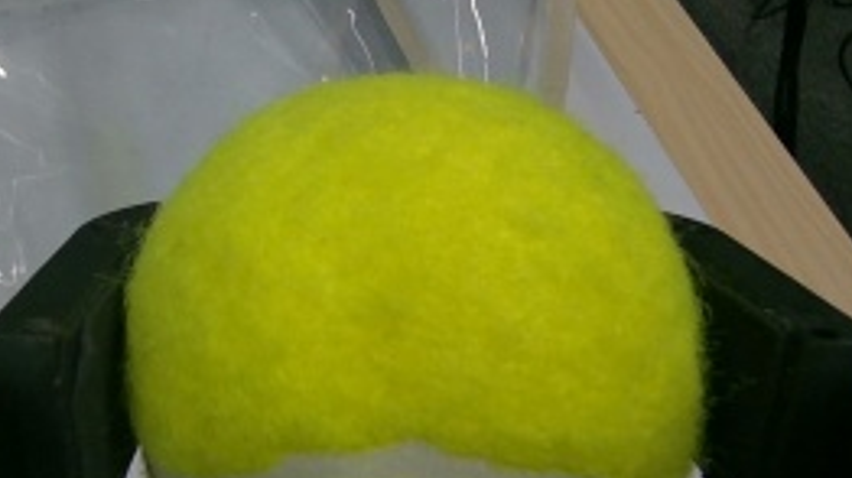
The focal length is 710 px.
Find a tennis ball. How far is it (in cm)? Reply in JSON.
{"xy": [414, 320], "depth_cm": 6.2}
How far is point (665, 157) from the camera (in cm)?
36.9
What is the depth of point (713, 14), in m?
1.379
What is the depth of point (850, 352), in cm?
6.7
